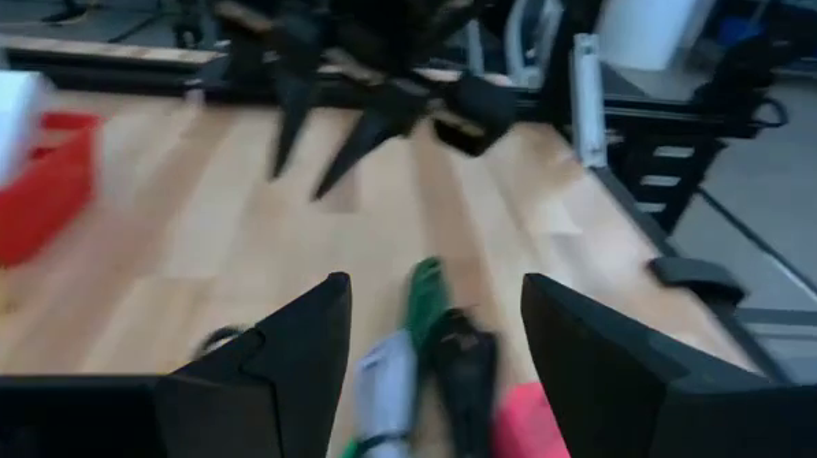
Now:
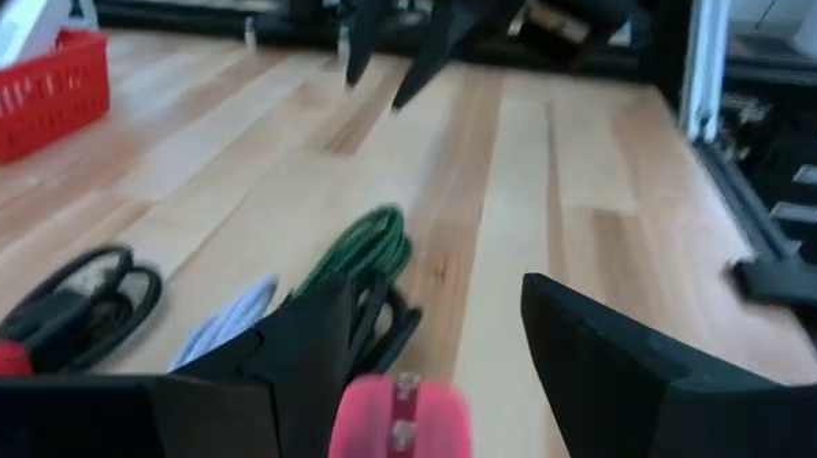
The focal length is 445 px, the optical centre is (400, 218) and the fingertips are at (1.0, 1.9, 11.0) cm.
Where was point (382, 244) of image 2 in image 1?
[437, 286]
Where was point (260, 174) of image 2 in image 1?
[290, 237]
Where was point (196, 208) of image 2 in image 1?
[252, 278]
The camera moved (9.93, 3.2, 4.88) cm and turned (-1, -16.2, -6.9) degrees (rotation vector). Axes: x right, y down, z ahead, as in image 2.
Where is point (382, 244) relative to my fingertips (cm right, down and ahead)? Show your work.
Match in image 1: (437, 286)
Lens distortion: small
Corrected for the turn = (437, 286) rotated by (1, 16.2, 6.9) degrees = (561, 294)
Parallax in x = 561 - 382 = 179 px
Pixels from centre = 561 - 400 = 161 px
Depth = (focal length * move right - pixels from centre * move ahead) / parallax = (445 * 9.93 - 161 * 4.88) / 179 = (4418.85 - 785.68) / 179 = 3633.17 / 179 = 20.3 cm
Right of the camera = (x - centre x) * depth / focal length = (382 - 400) * 20.3 / 445 = -0.8 cm
Down from the camera = (y - centre y) * depth / focal length = (244 - 218) * 20.3 / 445 = 1.2 cm
Offset = (right, down, depth) - fingertips = (-0.8, 1.2, 20.3) - (1.0, 1.9, 11.0) = (-1.8, -0.7, 9.3) cm
Between the fingers? no
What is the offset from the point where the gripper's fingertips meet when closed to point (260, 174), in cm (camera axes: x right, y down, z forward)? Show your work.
Match in image 1: (290, 237)
Lens distortion: small
Corrected for the turn = (290, 237) rotated by (1, 16.2, 6.9) degrees = (417, 223)
Parallax in x = 417 - 260 = 157 px
Pixels from centre = 417 - 400 = 17 px
Depth = (focal length * move right - pixels from centre * move ahead) / parallax = (445 * 9.93 - 17 * 4.88) / 157 = (4418.85 - 82.96) / 157 = 4335.89 / 157 = 27.6 cm
Right of the camera = (x - centre x) * depth / focal length = (260 - 400) * 27.6 / 445 = -8.7 cm
Down from the camera = (y - centre y) * depth / focal length = (174 - 218) * 27.6 / 445 = -2.7 cm
Offset = (right, down, depth) - fingertips = (-8.7, -2.7, 27.6) - (1.0, 1.9, 11.0) = (-9.7, -4.6, 16.6) cm
Between the fingers? no
